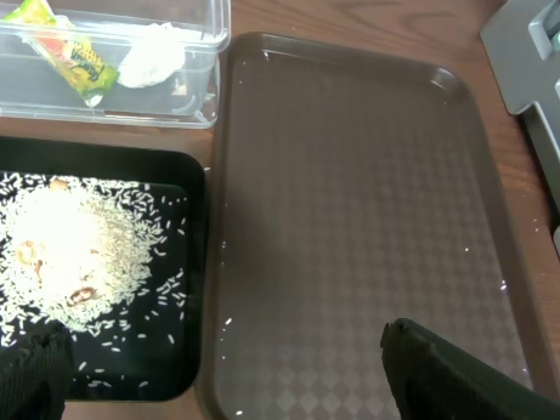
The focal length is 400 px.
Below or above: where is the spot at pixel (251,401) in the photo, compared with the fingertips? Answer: below
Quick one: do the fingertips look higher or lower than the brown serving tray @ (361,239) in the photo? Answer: lower
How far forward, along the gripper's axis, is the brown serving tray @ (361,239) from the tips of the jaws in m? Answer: 0.241 meters
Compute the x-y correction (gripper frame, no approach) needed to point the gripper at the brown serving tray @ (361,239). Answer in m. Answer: right by 0.126 meters / down by 0.119 meters
